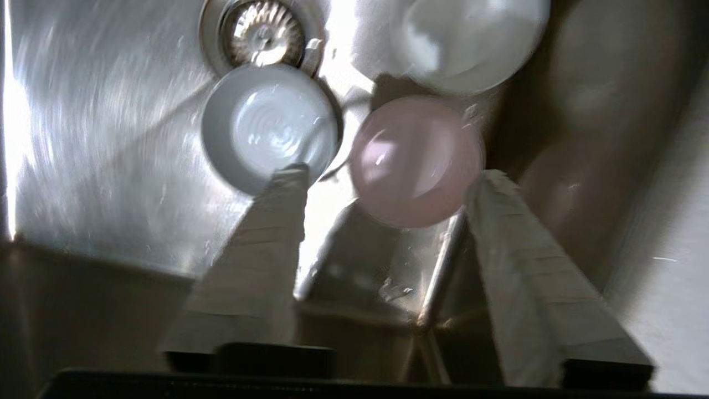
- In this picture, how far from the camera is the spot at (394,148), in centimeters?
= 36.7
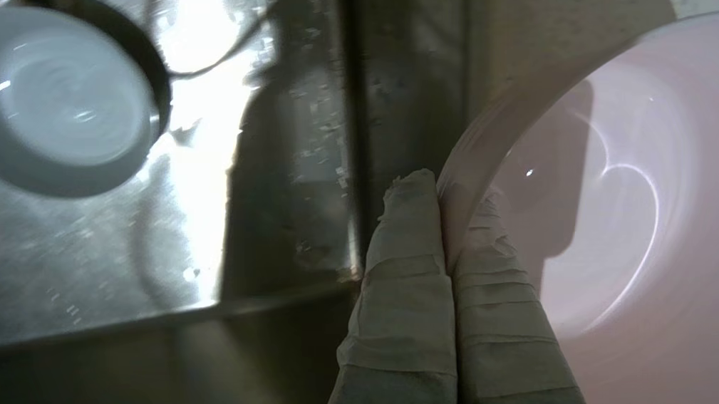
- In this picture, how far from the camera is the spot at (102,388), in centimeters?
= 37.9
